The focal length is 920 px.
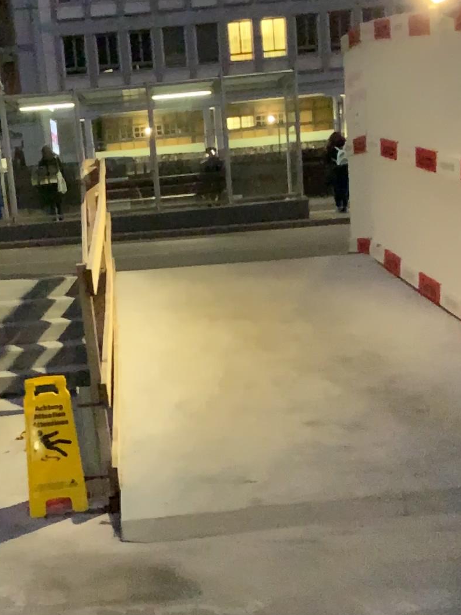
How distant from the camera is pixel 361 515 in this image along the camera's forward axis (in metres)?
3.87

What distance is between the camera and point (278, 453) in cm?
455

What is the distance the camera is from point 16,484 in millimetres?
4615

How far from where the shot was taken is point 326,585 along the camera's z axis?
3287 millimetres

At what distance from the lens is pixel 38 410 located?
4.42 m

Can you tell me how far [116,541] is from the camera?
3.74 meters

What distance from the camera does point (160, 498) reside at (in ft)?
13.5
